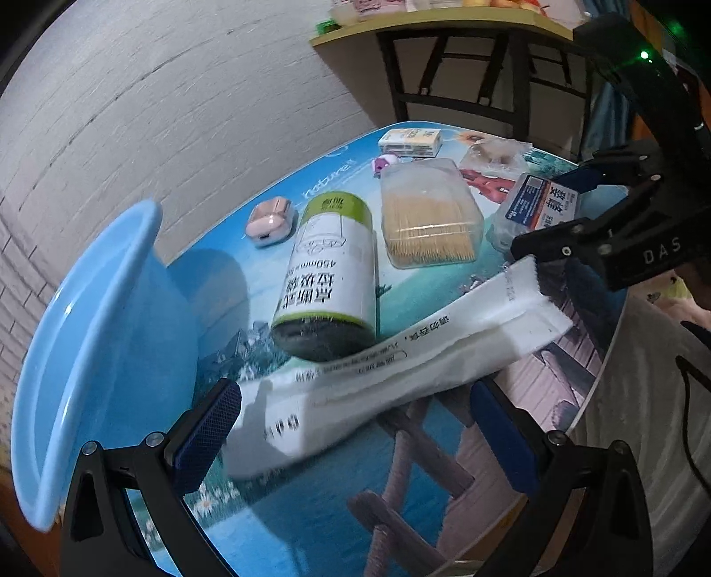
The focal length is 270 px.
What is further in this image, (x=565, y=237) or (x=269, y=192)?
(x=269, y=192)

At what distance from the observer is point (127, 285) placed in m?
0.078

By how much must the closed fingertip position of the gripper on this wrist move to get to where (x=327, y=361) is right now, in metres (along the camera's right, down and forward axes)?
(-0.014, -0.004, 0.005)

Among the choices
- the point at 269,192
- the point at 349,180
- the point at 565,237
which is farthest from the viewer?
the point at 269,192

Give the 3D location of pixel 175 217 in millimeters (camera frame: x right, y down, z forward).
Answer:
(-471, -219, 583)

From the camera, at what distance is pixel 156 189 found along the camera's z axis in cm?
50.5

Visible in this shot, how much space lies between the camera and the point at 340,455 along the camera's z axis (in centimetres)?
11.2

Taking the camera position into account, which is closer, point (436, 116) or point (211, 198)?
point (211, 198)

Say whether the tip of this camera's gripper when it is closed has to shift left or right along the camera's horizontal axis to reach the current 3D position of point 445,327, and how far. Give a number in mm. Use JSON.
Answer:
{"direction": "right", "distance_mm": 44}

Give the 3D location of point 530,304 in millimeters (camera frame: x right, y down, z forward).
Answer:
(91, 2, 120)

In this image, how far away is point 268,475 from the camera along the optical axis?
0.113 meters

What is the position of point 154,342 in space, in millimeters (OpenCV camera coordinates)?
(-97, 20, 105)

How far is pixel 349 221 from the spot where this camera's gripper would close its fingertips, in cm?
8.0

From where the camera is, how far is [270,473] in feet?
0.370

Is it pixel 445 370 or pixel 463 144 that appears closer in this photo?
pixel 445 370

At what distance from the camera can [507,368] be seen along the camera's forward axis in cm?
11.5

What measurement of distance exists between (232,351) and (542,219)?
0.704 ft

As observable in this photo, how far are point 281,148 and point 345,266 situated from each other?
0.695 metres

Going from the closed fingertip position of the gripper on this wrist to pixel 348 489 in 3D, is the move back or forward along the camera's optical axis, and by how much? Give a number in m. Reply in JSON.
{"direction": "back", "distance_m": 0.029}

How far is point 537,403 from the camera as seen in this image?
100 millimetres

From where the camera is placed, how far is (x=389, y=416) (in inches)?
4.67

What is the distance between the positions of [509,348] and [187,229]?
76.4 cm

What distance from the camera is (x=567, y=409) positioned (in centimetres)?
9.2

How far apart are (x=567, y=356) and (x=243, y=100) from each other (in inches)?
30.22

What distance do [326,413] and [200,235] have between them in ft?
2.369

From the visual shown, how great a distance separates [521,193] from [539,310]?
0.283 feet

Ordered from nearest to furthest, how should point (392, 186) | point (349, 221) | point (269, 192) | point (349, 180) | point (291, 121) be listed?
point (349, 221) → point (392, 186) → point (349, 180) → point (269, 192) → point (291, 121)
